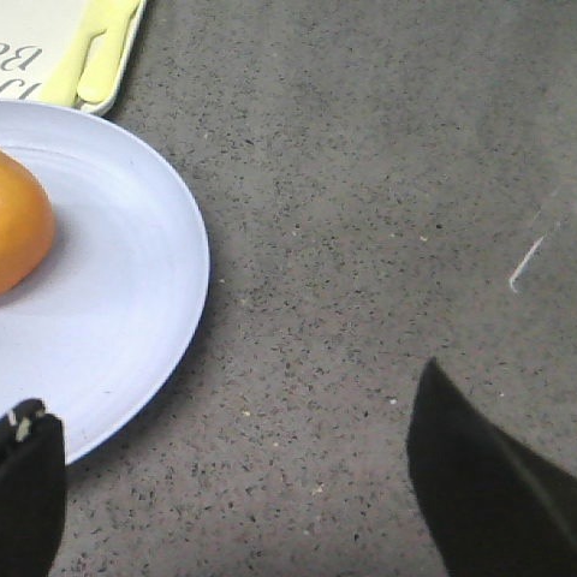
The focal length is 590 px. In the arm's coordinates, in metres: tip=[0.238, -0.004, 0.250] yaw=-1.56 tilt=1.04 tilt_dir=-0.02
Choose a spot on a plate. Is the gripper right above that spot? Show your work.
Plate: at (95, 329)
Spot straight below the gripper: below the picture
Gap right in the picture ≈ -0.058 m
Gap up in the picture ≈ 0.109 m
Picture right, in the arm's axes = (cos(yaw), sin(yaw)) = (cos(-1.56), sin(-1.56)) = (0.011, -1.000)
Picture up, in the arm's axes = (-sin(yaw), cos(yaw)) = (1.000, 0.011)
Move = gap right · picture right + gap up · picture up = -0.058 · (0.011, -1.000) + 0.109 · (1.000, 0.011) = (0.108, 0.059) m
Goal = tip + move = (0.238, -0.004) + (0.108, 0.059) = (0.346, 0.055) m
Distance to move = √(0.108² + 0.059²) = 0.123 m
Lined up (within 0.02 m)? 0.123 ≥ 0.02, so no
